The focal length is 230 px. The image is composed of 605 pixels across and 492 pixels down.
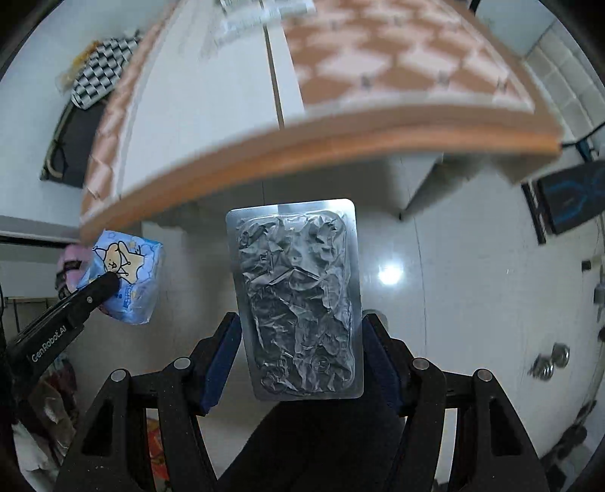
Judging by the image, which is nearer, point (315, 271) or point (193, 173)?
point (315, 271)

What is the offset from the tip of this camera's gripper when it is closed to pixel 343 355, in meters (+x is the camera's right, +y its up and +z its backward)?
(0.020, -0.013, 0.022)

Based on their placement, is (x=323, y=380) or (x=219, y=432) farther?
(x=219, y=432)

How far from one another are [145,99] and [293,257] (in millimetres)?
337

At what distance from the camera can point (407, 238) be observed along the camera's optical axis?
80.1 cm

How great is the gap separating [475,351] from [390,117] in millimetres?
996

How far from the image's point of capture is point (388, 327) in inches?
31.44

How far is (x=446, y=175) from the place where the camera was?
35.3 cm

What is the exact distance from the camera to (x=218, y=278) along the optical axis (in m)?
0.959

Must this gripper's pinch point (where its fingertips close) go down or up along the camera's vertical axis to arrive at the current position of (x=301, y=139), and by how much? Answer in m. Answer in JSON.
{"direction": "up", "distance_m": 0.127}

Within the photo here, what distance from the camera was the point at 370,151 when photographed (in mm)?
162

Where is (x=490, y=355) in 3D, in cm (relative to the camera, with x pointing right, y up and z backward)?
(81.8, -42.8, -68.9)

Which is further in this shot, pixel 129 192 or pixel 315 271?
pixel 129 192

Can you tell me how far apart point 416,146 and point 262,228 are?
13.9cm

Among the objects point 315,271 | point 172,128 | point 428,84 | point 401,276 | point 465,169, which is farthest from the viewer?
point 401,276

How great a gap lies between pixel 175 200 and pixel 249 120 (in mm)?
103

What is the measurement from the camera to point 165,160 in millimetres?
198

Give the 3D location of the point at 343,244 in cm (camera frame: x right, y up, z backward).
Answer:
(1.9, 0.5, -10.6)

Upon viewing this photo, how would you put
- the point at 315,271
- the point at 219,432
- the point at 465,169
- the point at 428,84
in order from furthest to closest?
the point at 219,432 > the point at 465,169 > the point at 428,84 > the point at 315,271

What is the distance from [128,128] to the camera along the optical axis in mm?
224

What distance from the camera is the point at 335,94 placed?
0.532ft

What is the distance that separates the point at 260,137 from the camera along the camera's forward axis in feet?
0.575

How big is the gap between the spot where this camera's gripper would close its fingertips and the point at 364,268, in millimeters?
737

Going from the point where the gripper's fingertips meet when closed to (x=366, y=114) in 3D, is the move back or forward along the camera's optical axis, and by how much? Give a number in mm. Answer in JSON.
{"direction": "forward", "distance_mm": 27}

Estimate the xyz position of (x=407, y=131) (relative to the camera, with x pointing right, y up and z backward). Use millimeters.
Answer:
(82, 98, -151)

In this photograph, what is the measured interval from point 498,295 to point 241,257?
1.046 meters

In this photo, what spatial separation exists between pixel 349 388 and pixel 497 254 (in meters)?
0.993
